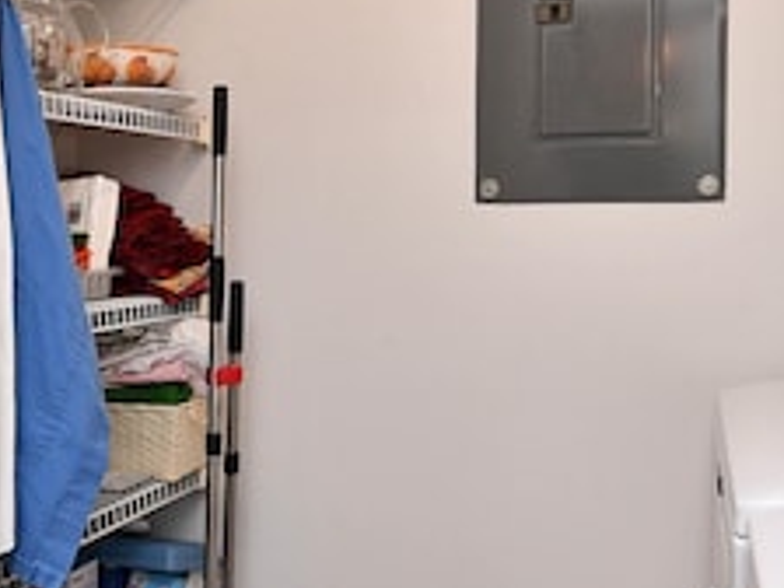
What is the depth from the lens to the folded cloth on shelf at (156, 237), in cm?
201.2
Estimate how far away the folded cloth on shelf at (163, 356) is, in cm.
195.3
